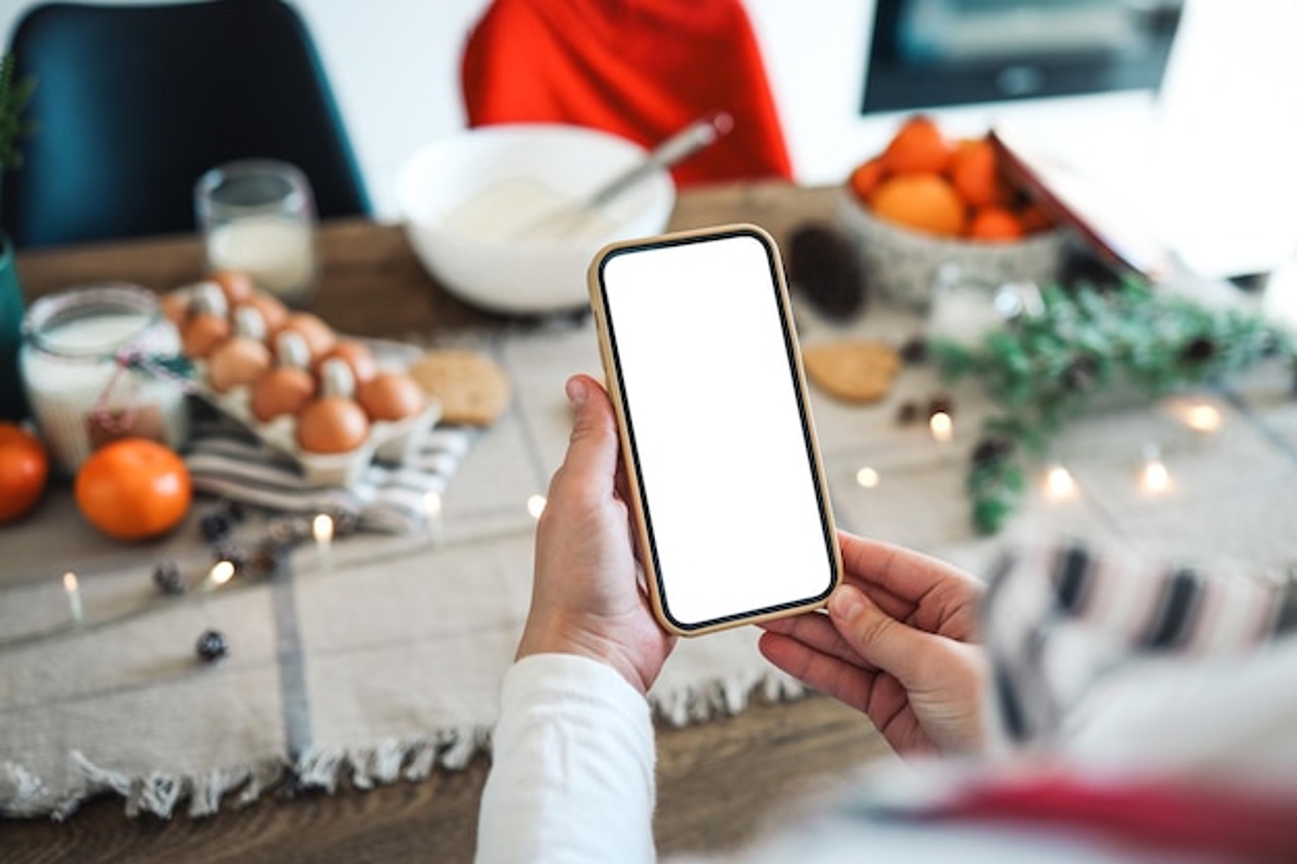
How far into the scene is pixel 347,255, counting from the camera? Report lengths in m. A rough figure will do.
1.6

Let me know the depth of the white and grey striped cloth at 293,494. Report lengths in m. A rough figure will do.
1.3

Tell me which of the white mixing bowl at 510,208 and the egg carton is more distant from the lens.
white mixing bowl

What's the range from the camera to the green plant sprig at 1086,369? Report lengths in m. A rough figure will do.
1.4

When you look at this photo, can you tell me which of the two, pixel 871,255 or pixel 216,666, is positioned farther away from the camera that took it?
pixel 871,255

Distance, the egg carton at 326,465 to the white mixing bowl at 510,208? Report lengths in m. A rough figure will do.
0.4

depth of pixel 197,27
Report lengths in m. A rough figure will do.
1.8

